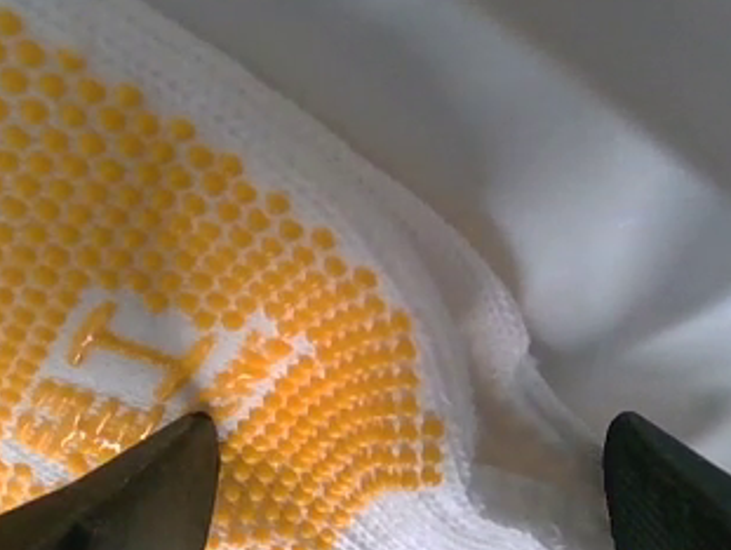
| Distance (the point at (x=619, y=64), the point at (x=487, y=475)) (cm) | 6.2 |
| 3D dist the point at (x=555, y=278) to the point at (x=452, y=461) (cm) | 3.2 |
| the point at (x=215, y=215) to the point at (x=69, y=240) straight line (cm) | 1.9 |
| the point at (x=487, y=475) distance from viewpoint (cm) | 13.6 |
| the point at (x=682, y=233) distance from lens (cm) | 13.2 |
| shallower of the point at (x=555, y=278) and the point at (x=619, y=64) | point at (x=619, y=64) |
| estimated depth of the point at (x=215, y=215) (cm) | 11.6 |
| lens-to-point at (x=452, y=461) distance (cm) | 13.2 |
